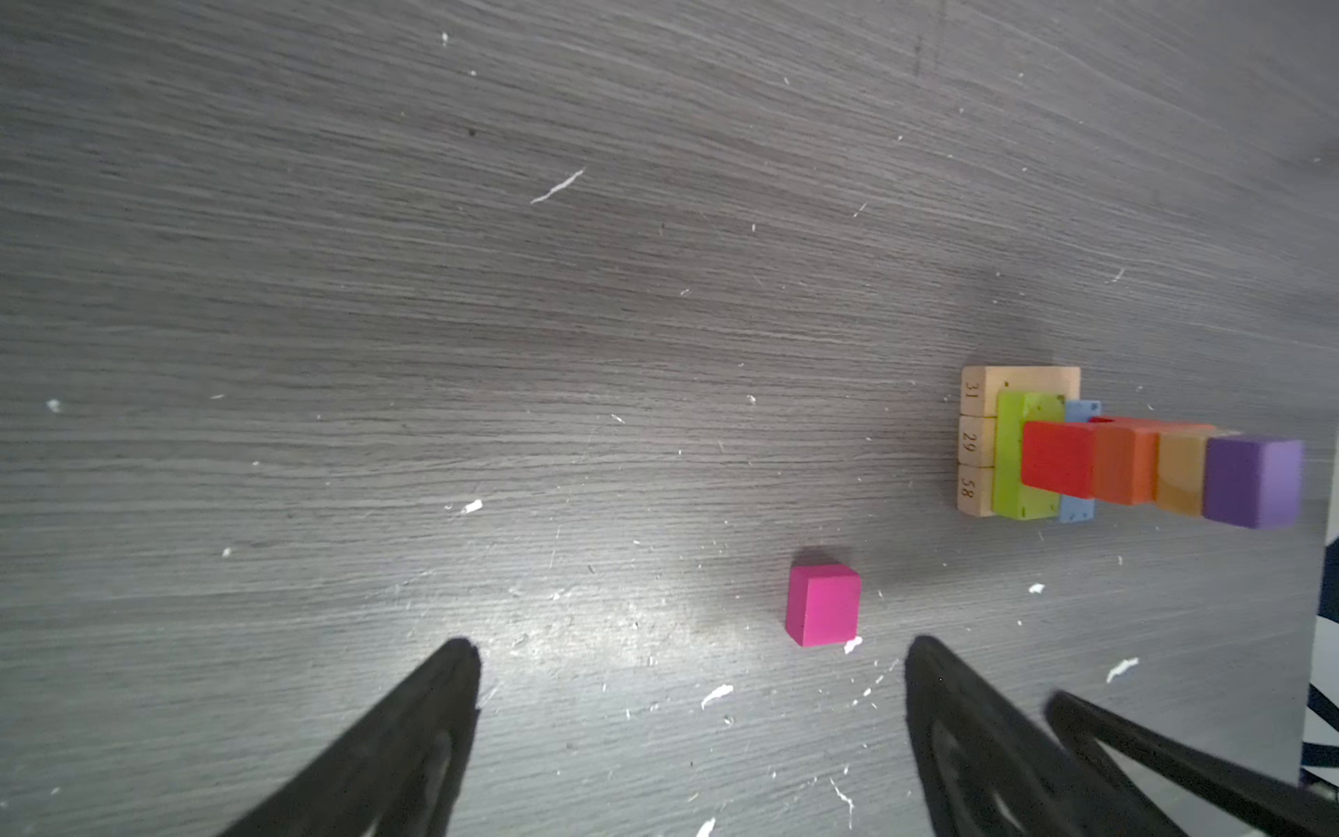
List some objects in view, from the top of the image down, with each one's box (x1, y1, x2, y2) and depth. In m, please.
- natural wooden block: [960, 366, 1081, 417]; 0.242 m
- green wooden block: [992, 392, 1066, 520]; 0.236 m
- blue wooden block: [1059, 400, 1103, 523]; 0.242 m
- natural wooden block: [958, 415, 996, 467]; 0.245 m
- orange cube: [1092, 417, 1213, 506]; 0.191 m
- red cube: [1021, 421, 1096, 499]; 0.215 m
- natural wooden block: [1155, 428, 1235, 517]; 0.185 m
- natural wooden block: [957, 465, 994, 517]; 0.246 m
- magenta cube: [786, 564, 861, 647]; 0.214 m

